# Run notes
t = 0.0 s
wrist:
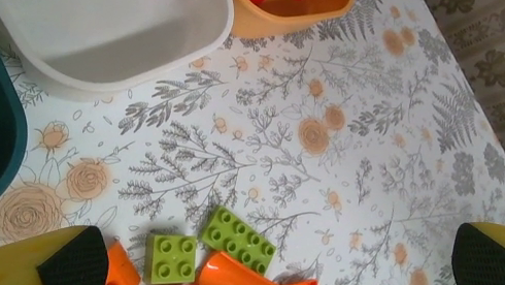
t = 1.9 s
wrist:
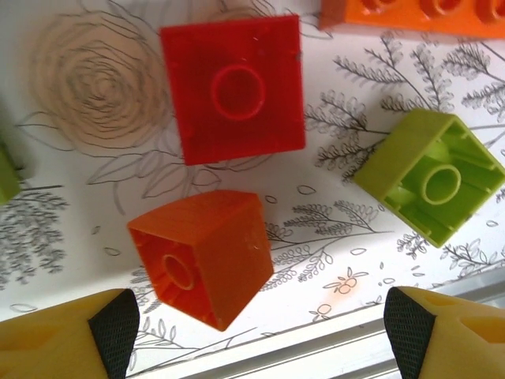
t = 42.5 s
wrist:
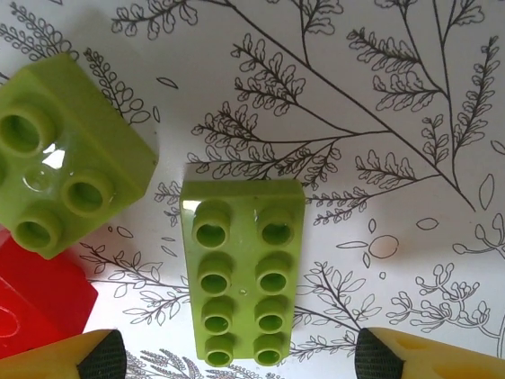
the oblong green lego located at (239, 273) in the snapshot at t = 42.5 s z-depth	98 millimetres
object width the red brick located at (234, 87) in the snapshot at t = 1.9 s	31 millimetres
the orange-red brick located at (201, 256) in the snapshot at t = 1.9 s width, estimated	42 millimetres
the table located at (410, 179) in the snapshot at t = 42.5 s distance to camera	94 millimetres
